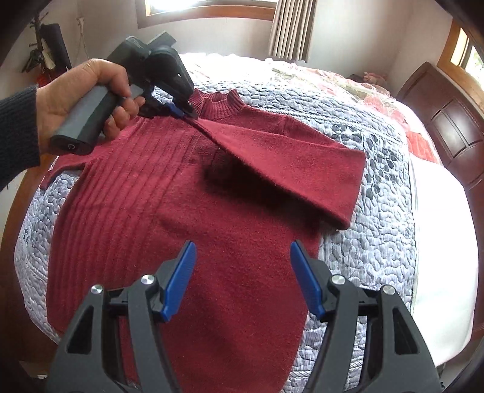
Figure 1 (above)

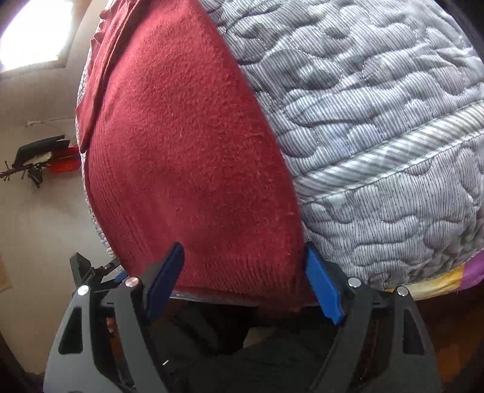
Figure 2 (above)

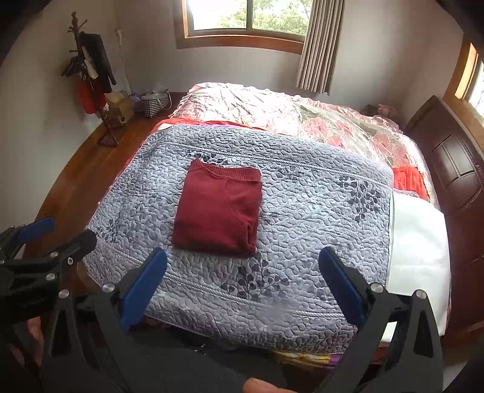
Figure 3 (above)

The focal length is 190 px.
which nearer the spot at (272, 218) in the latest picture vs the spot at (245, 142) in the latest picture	the spot at (272, 218) in the latest picture
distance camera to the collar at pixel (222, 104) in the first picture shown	38.6 centimetres
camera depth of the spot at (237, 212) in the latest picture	55.2 centimetres
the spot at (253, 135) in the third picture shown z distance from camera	73.6 centimetres
